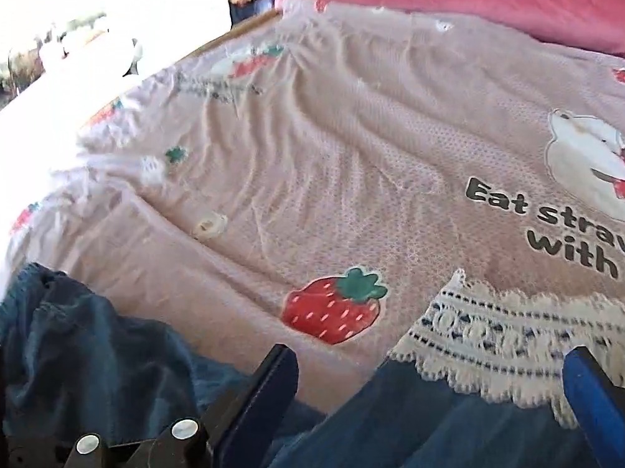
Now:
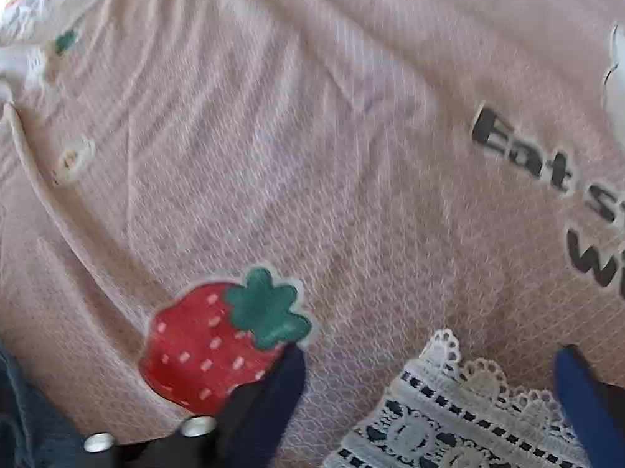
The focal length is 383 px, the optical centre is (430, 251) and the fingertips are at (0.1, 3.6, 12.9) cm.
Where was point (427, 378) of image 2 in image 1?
[450, 289]
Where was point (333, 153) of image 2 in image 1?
[390, 210]
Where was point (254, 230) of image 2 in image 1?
[350, 251]
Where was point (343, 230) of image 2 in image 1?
[401, 244]
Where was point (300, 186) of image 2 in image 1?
[374, 227]
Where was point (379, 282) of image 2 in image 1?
[423, 265]
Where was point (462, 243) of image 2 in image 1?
[466, 242]
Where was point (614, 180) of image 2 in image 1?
[554, 202]
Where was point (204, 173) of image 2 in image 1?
[314, 227]
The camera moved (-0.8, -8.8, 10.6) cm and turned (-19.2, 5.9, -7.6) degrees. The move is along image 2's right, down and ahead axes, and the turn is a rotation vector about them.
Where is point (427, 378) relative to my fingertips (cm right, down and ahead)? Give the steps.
Match in image 1: (450, 289)
Lens distortion: small
Corrected for the turn = (450, 289) rotated by (19.2, -5.9, 7.6) degrees = (414, 159)
Disparity in y = 159 - 378 = -219 px
Pixels from centre = 159 - 251 = -92 px
Depth = (focal length * move down - pixels from centre * move ahead) / disparity = (383 * (-8.8) - (-92) * 10.6) / (-219) = (-3370.4 - (-975.2)) / (-219) = -2395.2 / (-219) = 10.9 cm
Right of the camera ~ -0.1 cm
Down from the camera ~ 3.8 cm
Offset = (right, down, depth) - fingertips = (-0.1, 3.8, 10.9) - (0.1, 3.6, 12.9) = (-0.2, 0.2, -2.0) cm
Between the fingers? yes
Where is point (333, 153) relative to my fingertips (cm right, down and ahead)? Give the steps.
Match in image 1: (390, 210)
Lens distortion: small
Corrected for the turn = (390, 210) rotated by (19.2, -5.9, 7.6) degrees = (359, 60)
Disparity in y = 60 - 153 = -93 px
Pixels from centre = 60 - 251 = -191 px
Depth = (focal length * move down - pixels from centre * move ahead) / disparity = (383 * (-8.8) - (-191) * 10.6) / (-93) = (-3370.4 - (-2024.6)) / (-93) = -1345.8 / (-93) = 14.5 cm
Right of the camera ~ -3.8 cm
Down from the camera ~ -3.9 cm
Offset = (right, down, depth) - fingertips = (-3.8, -3.9, 14.5) - (0.1, 3.6, 12.9) = (-3.9, -7.5, 1.6) cm
Between the fingers? no
